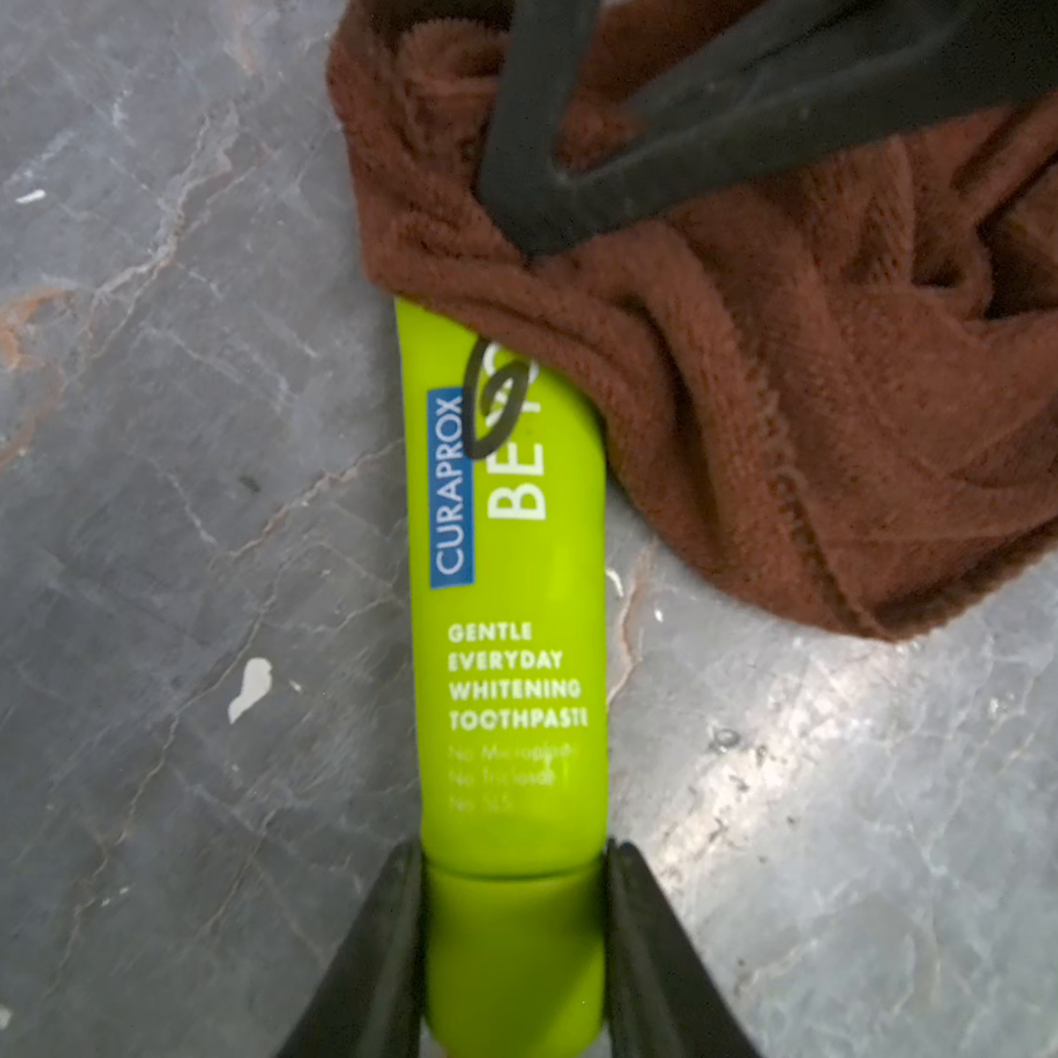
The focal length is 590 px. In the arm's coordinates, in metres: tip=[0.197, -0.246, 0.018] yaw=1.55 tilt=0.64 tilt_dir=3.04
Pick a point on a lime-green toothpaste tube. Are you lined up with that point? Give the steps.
Lime-green toothpaste tube: pixel (510, 644)
Where the gripper would land if lowered straight down: (513, 869)
Offset right in the image ≈ -0.001 m
Offset up in the image ≈ 0.034 m
Image right, in the arm's axes = (cos(yaw), sin(yaw)) = (cos(1.55), sin(1.55)) = (0.021, 1.000)
Image up, in the arm's axes = (-sin(yaw), cos(yaw)) = (-1.000, 0.021)
Move = offset right · image right + offset up · image up = -0.001 · (0.021, 1.000) + 0.034 · (-1.000, 0.021) = (-0.034, 0.000) m
New position = tip + move = (0.197, -0.246) + (-0.034, 0.000) = (0.163, -0.246) m
Distance to move = √((-0.034)² + 0.000²) = 0.034 m
Lined up (within 0.02 m)? 0.034 ≥ 0.02, so no
